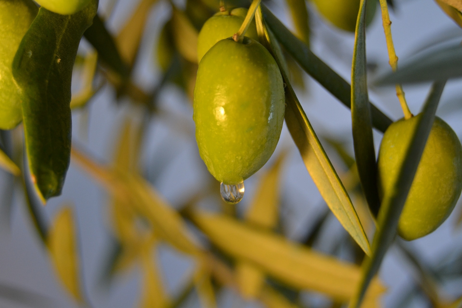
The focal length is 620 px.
check: width of the olive with water droplet at [238, 109] < 30 mm? True or false?
Answer:
True
Let me check the distance from the olive leaf at [318, 159] to the olive with water droplet at [238, 109].
Answer:
18 mm
Looking at this picture, how long is the olive leaf at [318, 159]?
Answer:
46 mm
How long is the olive with water droplet at [238, 109] in actual size?
Answer:
25 mm
